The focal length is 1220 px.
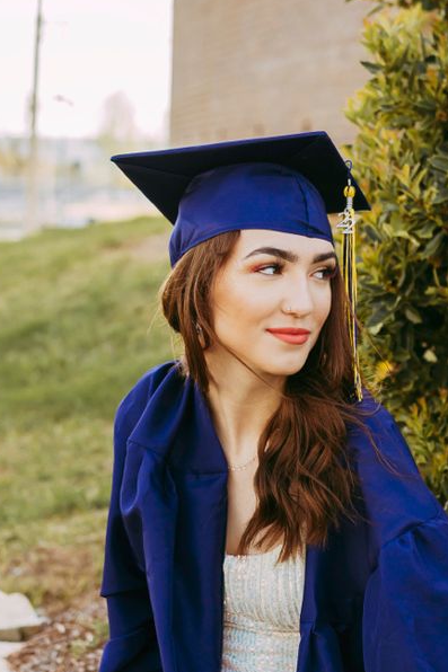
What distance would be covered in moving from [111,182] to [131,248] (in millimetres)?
23433

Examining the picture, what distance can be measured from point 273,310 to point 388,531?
1.56 ft

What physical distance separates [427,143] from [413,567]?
1.26 m

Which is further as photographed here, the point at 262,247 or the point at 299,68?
the point at 299,68

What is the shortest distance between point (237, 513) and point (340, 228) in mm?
610

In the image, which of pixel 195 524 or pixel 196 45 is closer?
pixel 195 524

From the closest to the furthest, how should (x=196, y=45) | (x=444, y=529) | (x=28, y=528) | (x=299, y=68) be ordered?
1. (x=444, y=529)
2. (x=28, y=528)
3. (x=299, y=68)
4. (x=196, y=45)

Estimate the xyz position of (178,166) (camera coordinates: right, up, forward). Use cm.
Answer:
(-9, 33, 239)

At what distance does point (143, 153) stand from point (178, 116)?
12.9 meters

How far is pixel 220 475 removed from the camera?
2402 millimetres

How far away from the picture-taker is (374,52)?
305 centimetres

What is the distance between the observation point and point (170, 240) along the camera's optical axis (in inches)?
98.9

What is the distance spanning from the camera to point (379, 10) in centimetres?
327

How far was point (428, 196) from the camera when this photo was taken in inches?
111

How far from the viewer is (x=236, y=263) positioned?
231 centimetres

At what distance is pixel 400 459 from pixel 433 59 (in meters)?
1.18

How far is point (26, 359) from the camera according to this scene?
34.8ft

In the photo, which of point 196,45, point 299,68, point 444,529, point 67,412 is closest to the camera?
point 444,529

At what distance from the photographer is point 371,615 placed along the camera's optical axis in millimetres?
2073

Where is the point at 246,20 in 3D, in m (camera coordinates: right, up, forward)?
(0.24, 3.32, 13.02)

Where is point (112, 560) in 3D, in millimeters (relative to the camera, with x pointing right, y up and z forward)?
(-234, -472, 2545)

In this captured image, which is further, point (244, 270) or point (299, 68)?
point (299, 68)

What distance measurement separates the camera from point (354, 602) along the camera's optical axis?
2.22 metres
